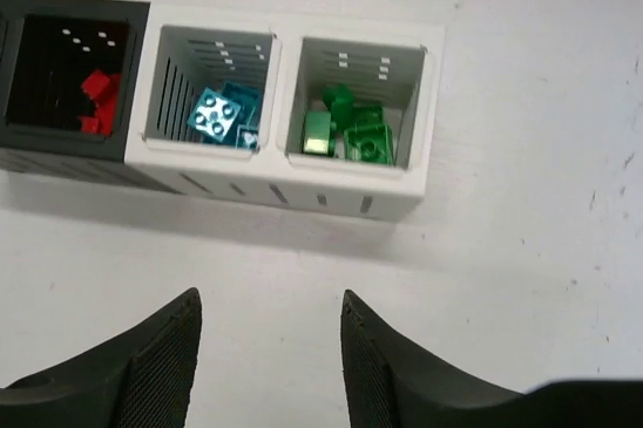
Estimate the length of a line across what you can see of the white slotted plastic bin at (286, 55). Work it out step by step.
Real size ≈ 18.6 cm
Edges: (136, 88), (433, 126)
Size in the image = √((433 - 136)² + (126 - 88)²) = 299 px
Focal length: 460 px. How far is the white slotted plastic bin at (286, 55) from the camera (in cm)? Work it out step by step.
Depth = focal length · real size / size in the image = 460 · 18.6 / 299 = 28.6 cm
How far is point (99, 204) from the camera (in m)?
0.429
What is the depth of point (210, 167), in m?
0.282
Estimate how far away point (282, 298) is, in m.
0.405
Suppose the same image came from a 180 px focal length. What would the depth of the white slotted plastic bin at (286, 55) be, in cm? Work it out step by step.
Depth = focal length · real size / size in the image = 180 · 18.6 / 299 = 11.2 cm
